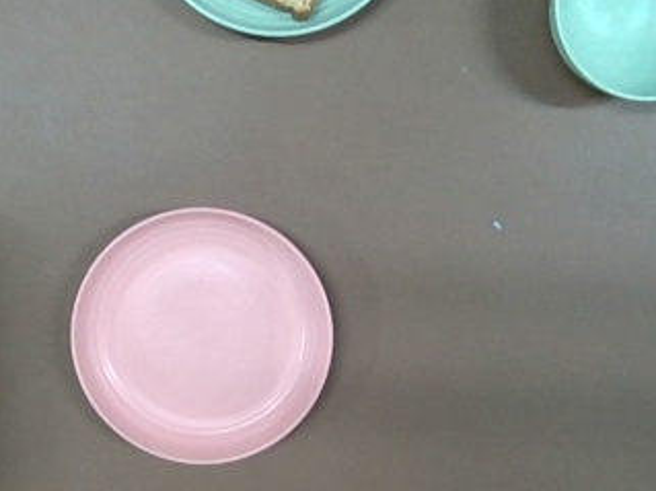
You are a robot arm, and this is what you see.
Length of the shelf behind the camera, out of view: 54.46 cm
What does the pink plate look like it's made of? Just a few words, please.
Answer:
Smooth plastic or glazed ceramic
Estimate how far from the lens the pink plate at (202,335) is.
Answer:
It's 61 centimetres away.
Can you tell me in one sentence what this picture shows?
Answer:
An empty pink plate sits on a plain grey-brown surface, with a mint-green plate holding a piece of food and a mint-green bowl-like dish partly visible at the top.
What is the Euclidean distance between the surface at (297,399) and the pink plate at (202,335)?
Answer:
Roughly 9 centimetres in a straight line.
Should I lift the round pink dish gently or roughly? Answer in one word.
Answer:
Gently
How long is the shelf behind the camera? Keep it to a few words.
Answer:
54.46 cm
